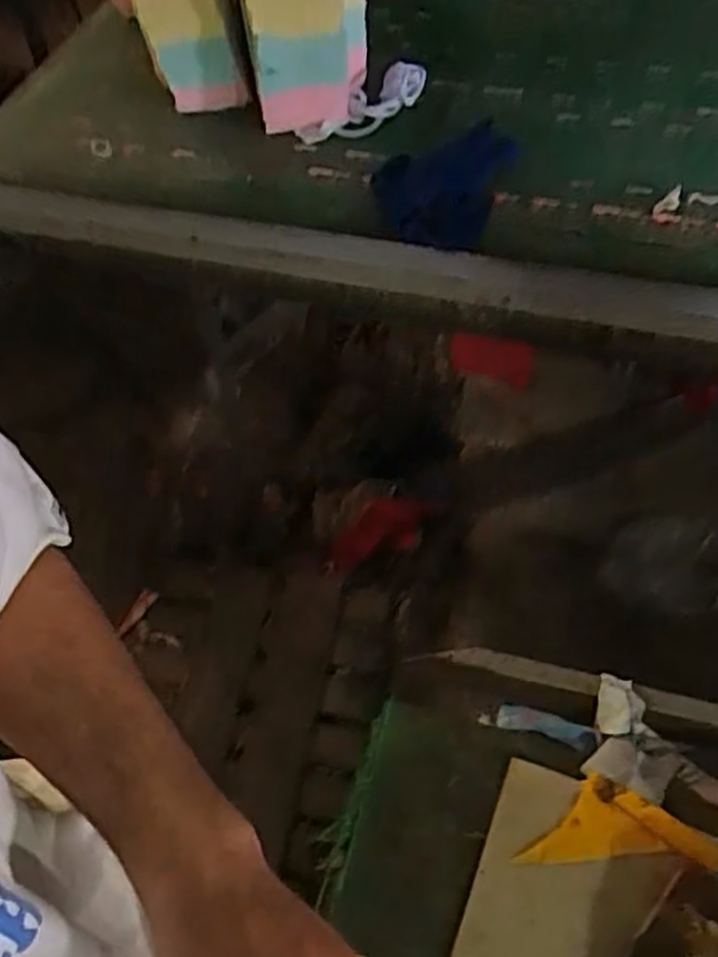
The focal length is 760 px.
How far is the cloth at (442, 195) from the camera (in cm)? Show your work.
Edges: (372, 173), (505, 173)
True size ≈ 17.7 cm
Size in pixels = 505 − 372 = 133 px
Distance = focal length × true size ÷ size in pixels = 760 × 17.7 ÷ 133 = 101.1 cm
